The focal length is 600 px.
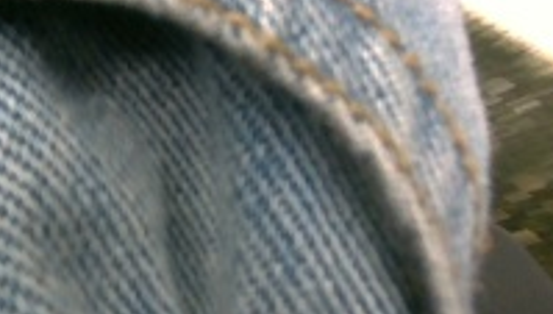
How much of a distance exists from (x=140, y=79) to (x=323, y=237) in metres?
0.02

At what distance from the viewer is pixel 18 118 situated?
0.05 metres

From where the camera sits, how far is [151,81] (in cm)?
5.9

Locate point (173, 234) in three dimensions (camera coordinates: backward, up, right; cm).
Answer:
(-6.2, -0.8, -1.1)

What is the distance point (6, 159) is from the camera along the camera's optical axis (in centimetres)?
5.1

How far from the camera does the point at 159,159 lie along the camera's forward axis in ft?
0.20

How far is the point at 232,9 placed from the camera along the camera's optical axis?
2.12 inches

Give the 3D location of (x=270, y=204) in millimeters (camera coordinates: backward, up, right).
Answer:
(-59, -4, -1)

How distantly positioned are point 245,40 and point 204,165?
14 mm

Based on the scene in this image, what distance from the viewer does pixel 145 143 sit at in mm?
59

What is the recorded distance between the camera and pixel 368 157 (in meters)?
0.06

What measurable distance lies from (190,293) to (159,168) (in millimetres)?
13

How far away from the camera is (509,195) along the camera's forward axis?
25.5cm

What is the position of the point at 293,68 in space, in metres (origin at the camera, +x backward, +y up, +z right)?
(-0.056, 0.008, 0.001)

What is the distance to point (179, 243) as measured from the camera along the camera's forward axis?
0.06m
